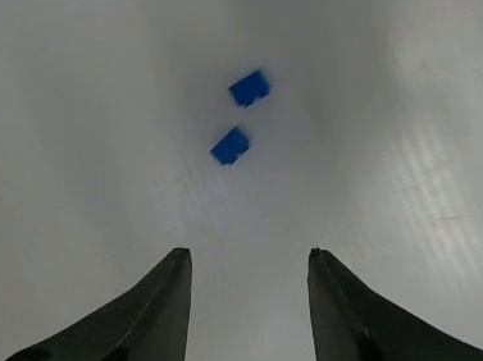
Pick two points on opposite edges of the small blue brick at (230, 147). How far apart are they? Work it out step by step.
Actual size ~ 1.6 cm
Edges: (218, 160), (243, 135)
Size in pixels = sqrt((243 - 218)**2 + (160 - 135)**2) = 35 px
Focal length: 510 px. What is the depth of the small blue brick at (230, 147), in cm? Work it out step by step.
Depth = focal length * actual size / size in pixels = 510 * 1.6 / 35 = 23.3 cm
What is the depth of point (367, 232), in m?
0.236
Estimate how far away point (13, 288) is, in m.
0.278
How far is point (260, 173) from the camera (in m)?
0.237
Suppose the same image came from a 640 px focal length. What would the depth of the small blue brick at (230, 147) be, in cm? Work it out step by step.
Depth = focal length * actual size / size in pixels = 640 * 1.6 / 35 = 29.3 cm
